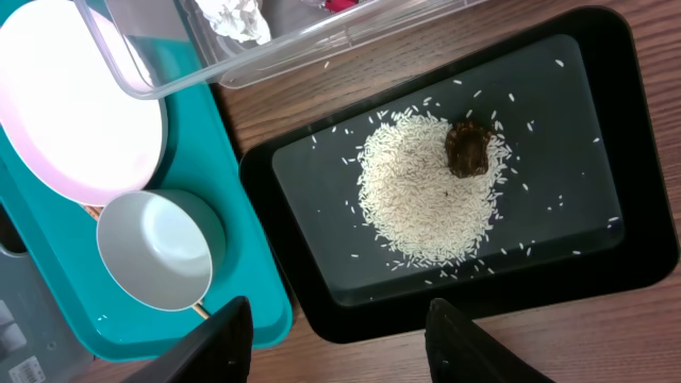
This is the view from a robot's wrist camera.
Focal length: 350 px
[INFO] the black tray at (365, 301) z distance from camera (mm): 329
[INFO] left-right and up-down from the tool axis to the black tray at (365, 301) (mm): right 25, down 162
